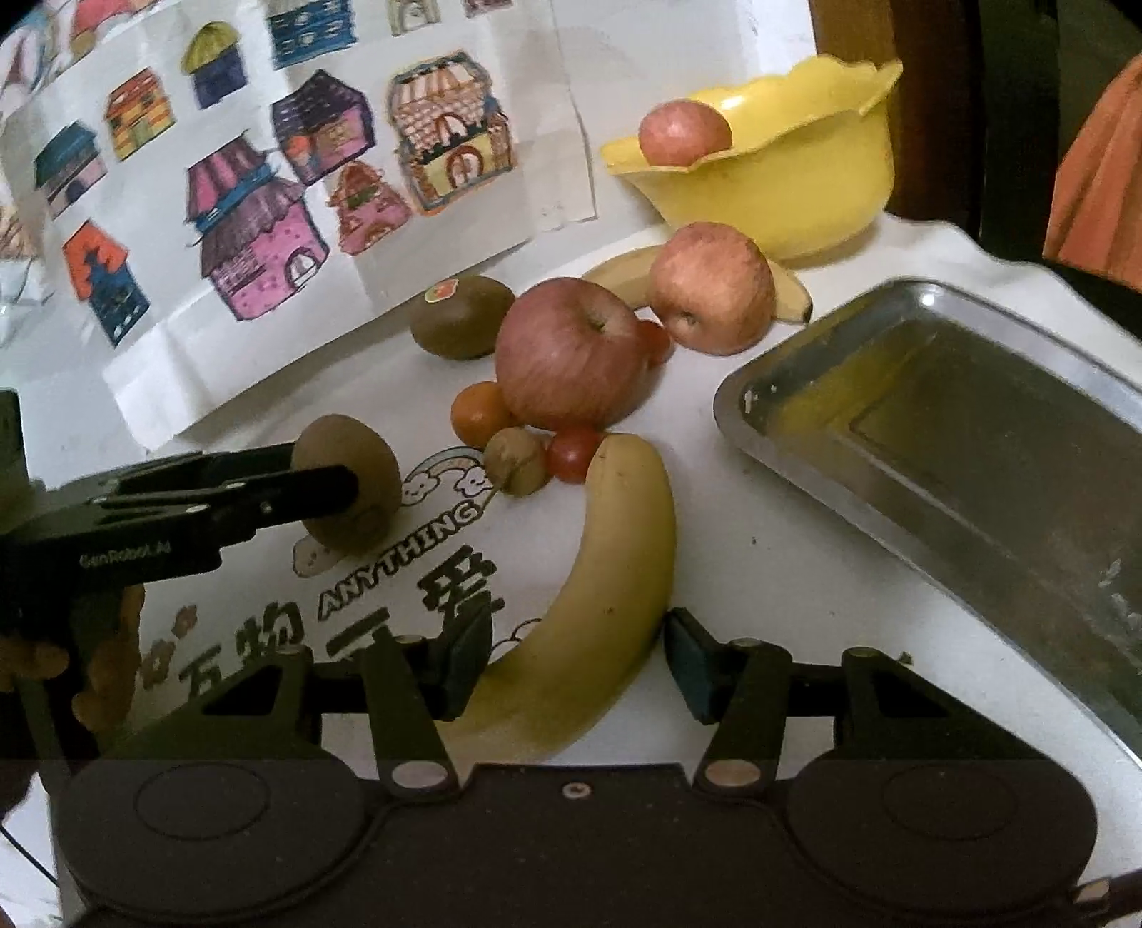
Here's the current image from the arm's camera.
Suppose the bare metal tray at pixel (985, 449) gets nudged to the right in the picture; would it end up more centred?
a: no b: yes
a
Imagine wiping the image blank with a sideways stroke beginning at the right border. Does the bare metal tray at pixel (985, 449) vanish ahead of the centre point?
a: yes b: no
a
